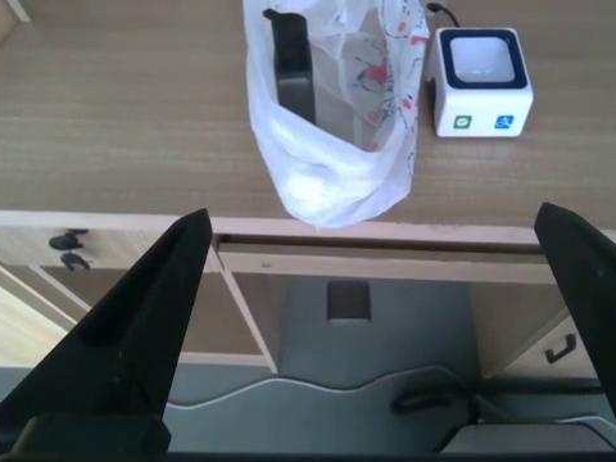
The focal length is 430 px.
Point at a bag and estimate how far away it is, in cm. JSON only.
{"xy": [339, 161], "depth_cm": 32.2}
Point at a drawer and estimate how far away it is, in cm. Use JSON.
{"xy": [114, 248], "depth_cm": 49.6}
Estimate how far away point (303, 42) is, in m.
0.370
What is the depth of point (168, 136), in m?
0.478
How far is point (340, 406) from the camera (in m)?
1.003
